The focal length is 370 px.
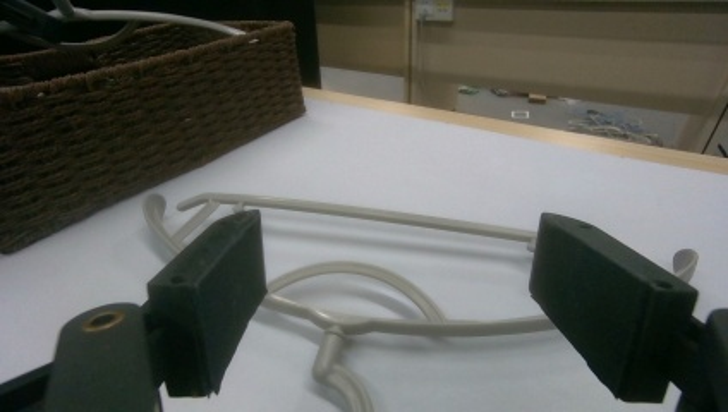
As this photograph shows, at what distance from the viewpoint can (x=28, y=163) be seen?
307mm

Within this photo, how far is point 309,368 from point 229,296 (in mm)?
155

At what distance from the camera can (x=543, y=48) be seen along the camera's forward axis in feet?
4.694

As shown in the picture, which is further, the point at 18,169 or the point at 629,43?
the point at 629,43

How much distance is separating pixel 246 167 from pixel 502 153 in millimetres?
287

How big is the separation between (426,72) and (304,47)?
2.117 feet

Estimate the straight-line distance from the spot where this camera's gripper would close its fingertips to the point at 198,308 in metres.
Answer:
0.061

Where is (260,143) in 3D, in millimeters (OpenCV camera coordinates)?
(-131, -79, 473)

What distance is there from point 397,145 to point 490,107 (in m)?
2.061

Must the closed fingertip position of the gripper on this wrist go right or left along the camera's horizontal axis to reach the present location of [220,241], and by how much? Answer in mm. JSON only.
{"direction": "left", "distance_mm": 40}

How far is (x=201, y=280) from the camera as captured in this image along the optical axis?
0.067 m

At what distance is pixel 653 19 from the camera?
1.224 m

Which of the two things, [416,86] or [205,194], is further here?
[416,86]

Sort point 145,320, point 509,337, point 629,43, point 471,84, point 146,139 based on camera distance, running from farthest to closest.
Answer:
point 471,84
point 629,43
point 146,139
point 509,337
point 145,320

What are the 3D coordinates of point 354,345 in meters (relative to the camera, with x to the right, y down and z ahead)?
(-0.005, 0.084, 0.224)

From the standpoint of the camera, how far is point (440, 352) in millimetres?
216

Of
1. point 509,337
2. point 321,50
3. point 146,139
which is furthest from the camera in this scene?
point 321,50

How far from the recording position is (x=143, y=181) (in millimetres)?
383

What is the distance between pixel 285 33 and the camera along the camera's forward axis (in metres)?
0.486

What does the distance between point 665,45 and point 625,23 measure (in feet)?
0.485

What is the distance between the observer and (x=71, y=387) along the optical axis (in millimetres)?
47

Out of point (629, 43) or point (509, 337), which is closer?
point (509, 337)

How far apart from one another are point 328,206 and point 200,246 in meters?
0.253

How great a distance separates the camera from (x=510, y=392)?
194mm

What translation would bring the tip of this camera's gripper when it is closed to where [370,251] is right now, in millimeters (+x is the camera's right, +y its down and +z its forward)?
(-4, 29, 181)

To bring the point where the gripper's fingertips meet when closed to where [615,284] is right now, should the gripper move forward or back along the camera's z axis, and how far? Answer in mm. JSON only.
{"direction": "back", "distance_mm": 39}

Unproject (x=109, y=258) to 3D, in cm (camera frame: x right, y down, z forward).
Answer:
(-21.0, 4.4, 30.6)
